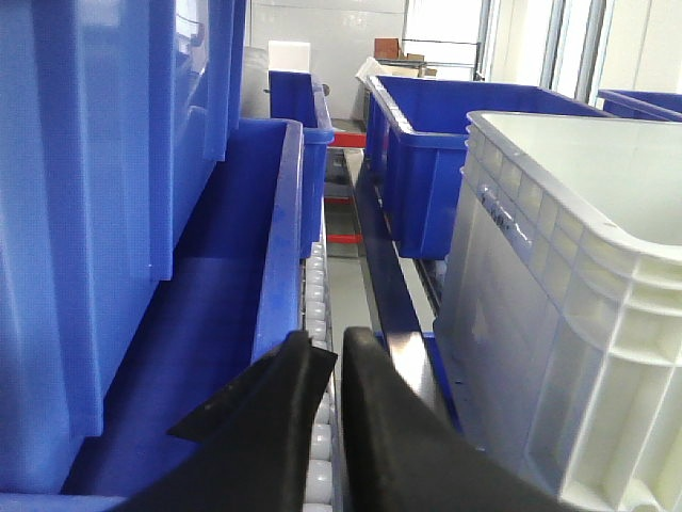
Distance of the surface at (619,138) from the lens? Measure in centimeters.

Roughly 46.9cm

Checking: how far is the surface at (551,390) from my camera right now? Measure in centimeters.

Roughly 27.3cm

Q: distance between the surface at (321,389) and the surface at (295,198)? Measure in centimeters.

Roughly 19.1cm

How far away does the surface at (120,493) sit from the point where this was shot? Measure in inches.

Roughly 13.6in

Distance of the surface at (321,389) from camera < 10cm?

No

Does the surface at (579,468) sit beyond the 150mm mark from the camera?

Yes

